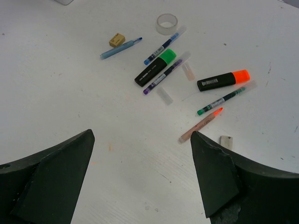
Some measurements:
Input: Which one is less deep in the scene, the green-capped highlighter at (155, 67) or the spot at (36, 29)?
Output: green-capped highlighter at (155, 67)
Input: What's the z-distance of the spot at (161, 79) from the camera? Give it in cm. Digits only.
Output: 37.7
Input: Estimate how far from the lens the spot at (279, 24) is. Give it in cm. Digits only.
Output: 44.1
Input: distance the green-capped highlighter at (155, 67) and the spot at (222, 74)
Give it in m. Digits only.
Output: 0.137
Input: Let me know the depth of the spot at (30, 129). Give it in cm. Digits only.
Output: 34.4
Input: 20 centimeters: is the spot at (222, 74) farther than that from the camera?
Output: Yes.
